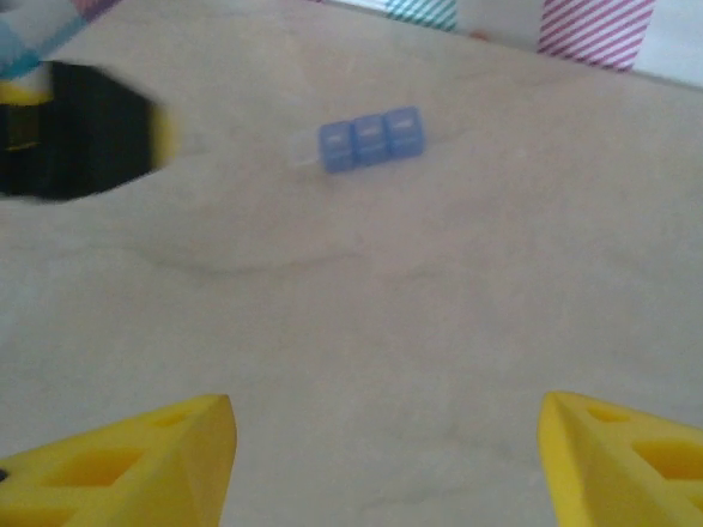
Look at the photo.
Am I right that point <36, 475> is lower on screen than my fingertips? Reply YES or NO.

YES.

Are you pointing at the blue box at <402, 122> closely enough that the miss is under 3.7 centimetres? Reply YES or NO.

YES.

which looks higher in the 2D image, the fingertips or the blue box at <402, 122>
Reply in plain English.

The blue box at <402, 122> is higher in the 2D image.

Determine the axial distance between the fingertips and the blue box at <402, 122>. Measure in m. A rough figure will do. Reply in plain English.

For the fingertips to be even with the blue box at <402, 122>, the arm must advance 0.33 metres.

